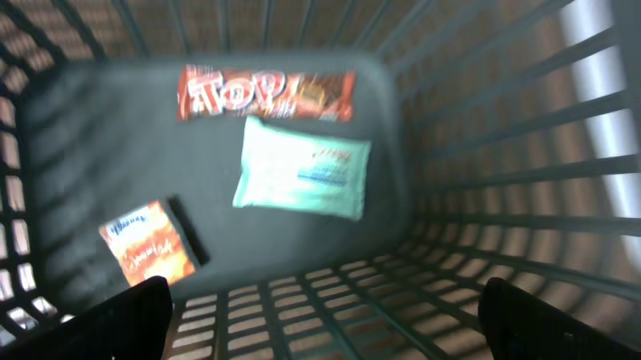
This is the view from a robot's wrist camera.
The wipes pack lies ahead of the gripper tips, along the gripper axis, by 8.6 inches.
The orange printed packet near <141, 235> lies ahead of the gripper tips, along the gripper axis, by 6.1 inches.
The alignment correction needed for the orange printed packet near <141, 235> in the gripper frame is 6.0 inches to the left and 3.5 inches down.
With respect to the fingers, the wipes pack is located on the left.
